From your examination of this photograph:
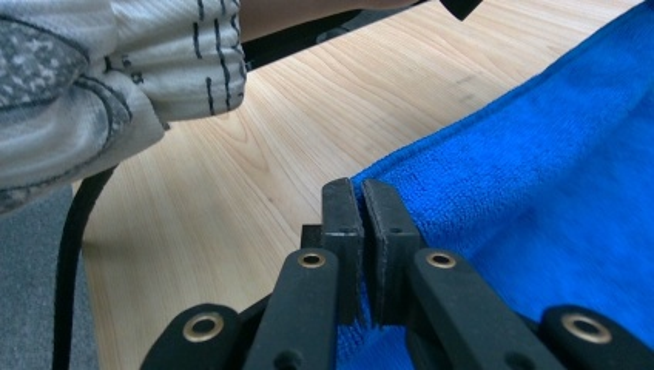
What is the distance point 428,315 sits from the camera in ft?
0.199

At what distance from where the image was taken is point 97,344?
0.563 ft

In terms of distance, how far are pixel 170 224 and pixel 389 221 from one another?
0.601 ft

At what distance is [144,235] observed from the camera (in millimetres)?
216

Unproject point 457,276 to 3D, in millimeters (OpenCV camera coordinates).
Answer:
(25, 18, 65)

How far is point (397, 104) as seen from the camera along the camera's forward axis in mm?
280

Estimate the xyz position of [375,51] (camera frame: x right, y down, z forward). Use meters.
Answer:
(0.050, -0.136, 0.342)

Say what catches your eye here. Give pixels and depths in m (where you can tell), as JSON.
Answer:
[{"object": "cloth", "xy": [542, 176], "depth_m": 0.153}, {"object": "patterned sleeve", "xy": [116, 70]}]

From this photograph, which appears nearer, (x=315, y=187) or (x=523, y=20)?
(x=315, y=187)

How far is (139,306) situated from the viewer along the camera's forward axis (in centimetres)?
18.4

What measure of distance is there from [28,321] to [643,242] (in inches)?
45.44

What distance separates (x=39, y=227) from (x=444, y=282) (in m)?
1.350

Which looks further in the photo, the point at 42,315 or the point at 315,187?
the point at 42,315

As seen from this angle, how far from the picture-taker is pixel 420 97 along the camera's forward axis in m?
0.283

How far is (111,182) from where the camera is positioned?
0.828 feet

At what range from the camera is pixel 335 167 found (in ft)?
0.784

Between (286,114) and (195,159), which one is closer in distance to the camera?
(195,159)

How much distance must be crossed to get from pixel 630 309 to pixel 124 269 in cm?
26.3
